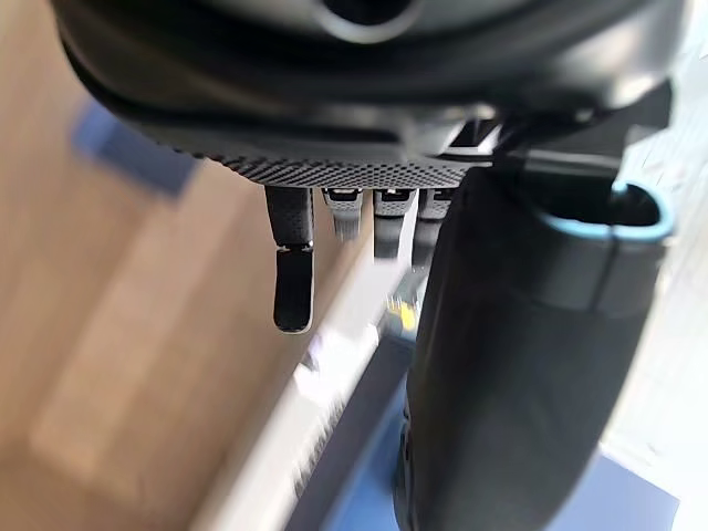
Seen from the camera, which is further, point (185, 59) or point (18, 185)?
point (18, 185)

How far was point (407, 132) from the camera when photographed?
0.052 metres

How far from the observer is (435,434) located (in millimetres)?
62

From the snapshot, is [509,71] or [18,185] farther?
[18,185]

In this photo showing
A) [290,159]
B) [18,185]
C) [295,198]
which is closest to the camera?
[290,159]

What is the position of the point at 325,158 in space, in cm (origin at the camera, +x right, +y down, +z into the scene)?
(-0.8, -2.2, 6.1)

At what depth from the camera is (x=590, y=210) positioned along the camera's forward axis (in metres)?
0.049

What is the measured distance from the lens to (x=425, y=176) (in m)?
0.076

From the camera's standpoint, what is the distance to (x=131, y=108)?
5.1 centimetres

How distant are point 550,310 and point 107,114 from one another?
0.550 m

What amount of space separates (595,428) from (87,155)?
557 mm

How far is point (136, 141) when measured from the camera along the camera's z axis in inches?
17.94

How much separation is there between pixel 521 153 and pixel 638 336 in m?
0.031

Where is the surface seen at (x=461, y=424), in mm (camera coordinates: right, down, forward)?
(16, 25, 57)

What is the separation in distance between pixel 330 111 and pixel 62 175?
0.549m

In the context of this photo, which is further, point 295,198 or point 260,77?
point 295,198

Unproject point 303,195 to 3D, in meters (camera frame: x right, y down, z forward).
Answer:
(-0.028, -0.036, 0.138)

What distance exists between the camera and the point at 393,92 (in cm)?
4.6

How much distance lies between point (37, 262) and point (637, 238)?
0.639m

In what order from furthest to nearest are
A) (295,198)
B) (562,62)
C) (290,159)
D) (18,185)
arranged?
(18,185)
(295,198)
(290,159)
(562,62)

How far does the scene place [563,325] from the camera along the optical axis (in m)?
0.047

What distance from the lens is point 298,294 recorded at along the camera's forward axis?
15.4cm

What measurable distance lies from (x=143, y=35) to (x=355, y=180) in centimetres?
5.1
